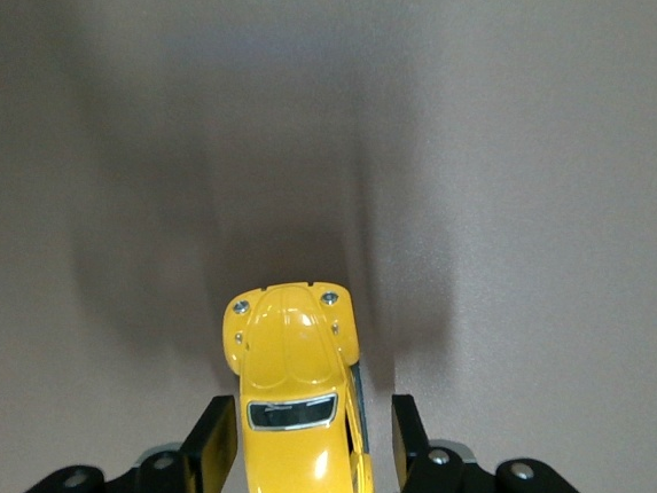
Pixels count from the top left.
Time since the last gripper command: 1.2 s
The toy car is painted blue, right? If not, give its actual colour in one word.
Yellow
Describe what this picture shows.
A shiny yellow toy car with a rounded hood sits at the bottom of the view, with a black gripper finger on each side. The surface behind it is plain and grey, with soft dark shadows spreading beyond the front of the car.
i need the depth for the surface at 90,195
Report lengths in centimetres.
16.6 cm.
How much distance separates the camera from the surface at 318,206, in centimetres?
16.4 cm.
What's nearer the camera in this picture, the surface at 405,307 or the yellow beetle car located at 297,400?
The yellow beetle car located at 297,400.
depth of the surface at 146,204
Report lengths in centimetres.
16.6 cm.
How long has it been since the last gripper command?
It has been 1.2 s since the last gripper command.
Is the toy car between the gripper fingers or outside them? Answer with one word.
Between
